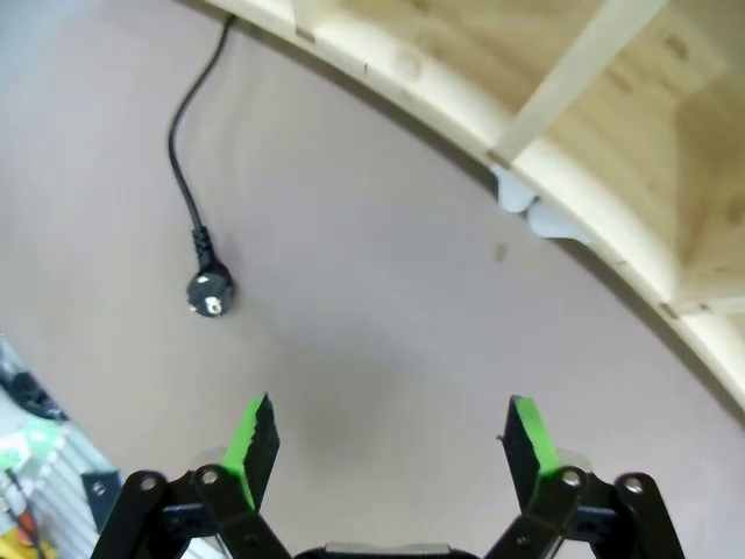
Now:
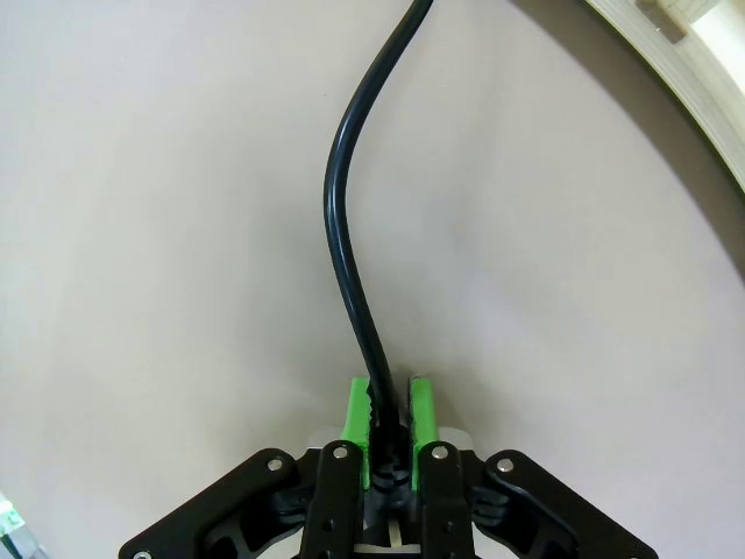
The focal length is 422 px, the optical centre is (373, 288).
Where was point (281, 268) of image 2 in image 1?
[173, 180]
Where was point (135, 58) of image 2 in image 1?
[107, 107]
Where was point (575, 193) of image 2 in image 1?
[298, 124]
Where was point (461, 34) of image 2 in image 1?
[245, 71]
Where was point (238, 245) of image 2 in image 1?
[156, 175]
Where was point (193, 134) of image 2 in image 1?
[136, 135]
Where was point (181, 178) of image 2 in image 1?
[131, 154]
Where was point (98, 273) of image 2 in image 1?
[94, 202]
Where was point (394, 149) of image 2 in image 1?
[216, 125]
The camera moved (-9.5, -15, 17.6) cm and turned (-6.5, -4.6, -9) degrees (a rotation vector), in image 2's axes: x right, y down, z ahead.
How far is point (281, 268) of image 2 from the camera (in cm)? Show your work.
Match in image 1: (173, 180)
Lens distortion: too large to triangulate
Estimated depth ≈ 15.8 cm
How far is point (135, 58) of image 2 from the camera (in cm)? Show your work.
Match in image 1: (107, 107)
Lens distortion: too large to triangulate
Estimated depth ≈ 15.7 cm
